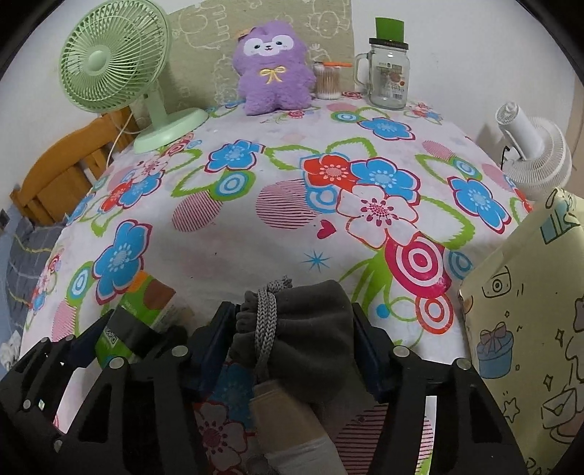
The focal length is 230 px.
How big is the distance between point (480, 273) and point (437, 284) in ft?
0.130

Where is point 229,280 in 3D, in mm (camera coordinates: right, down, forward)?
(-41, 20, 145)

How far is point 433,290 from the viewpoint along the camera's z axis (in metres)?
0.123

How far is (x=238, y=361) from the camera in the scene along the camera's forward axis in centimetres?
8.5

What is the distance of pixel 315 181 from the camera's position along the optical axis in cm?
19.9

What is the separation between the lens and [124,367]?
2.28 inches

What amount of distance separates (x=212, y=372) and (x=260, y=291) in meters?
0.041

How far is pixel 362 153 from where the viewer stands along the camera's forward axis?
0.736ft

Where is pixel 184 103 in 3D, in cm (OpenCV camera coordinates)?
(-25.2, -35.2, 41.0)

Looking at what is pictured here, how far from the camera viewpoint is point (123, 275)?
0.158m

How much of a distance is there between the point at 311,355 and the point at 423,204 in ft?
0.530

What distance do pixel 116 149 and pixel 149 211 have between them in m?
0.478

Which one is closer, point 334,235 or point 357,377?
point 357,377

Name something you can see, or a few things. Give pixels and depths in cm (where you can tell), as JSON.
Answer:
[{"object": "grey drawstring pouch", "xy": [310, 328], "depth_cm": 8.5}, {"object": "cotton swab tub", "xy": [328, 82], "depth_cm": 33.7}, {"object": "tissue pack", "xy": [142, 310], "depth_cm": 10.5}, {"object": "white fan", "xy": [530, 153]}, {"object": "yellow gift bag", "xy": [530, 328]}]

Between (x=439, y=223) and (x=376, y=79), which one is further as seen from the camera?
(x=376, y=79)

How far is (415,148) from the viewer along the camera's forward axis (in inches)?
9.05

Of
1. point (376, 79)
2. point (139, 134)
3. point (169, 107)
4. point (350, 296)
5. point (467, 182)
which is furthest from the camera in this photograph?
point (169, 107)

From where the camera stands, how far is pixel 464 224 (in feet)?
0.499
